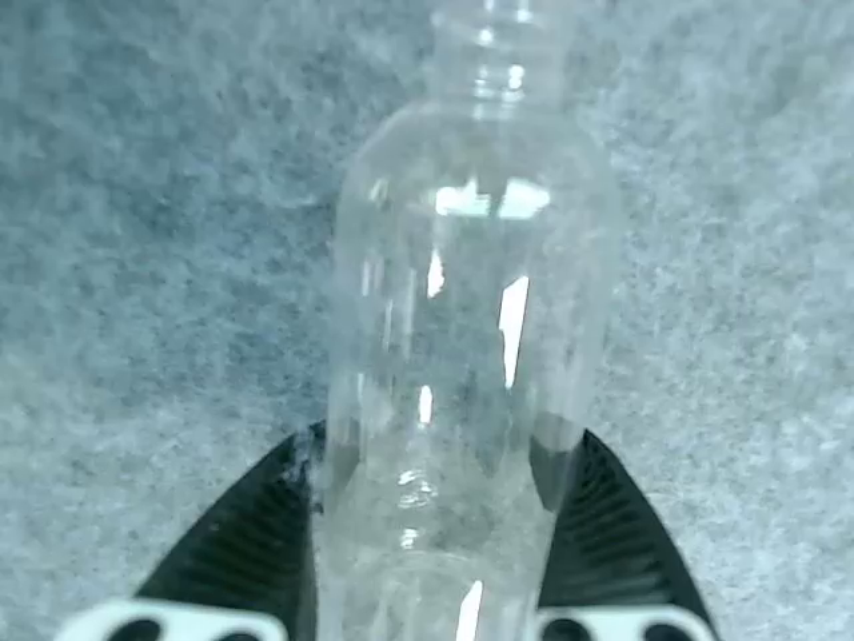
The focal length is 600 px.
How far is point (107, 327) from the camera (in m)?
0.116
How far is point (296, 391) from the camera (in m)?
0.121
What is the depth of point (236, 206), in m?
0.108
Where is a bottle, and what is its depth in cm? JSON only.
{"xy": [475, 233], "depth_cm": 10.1}
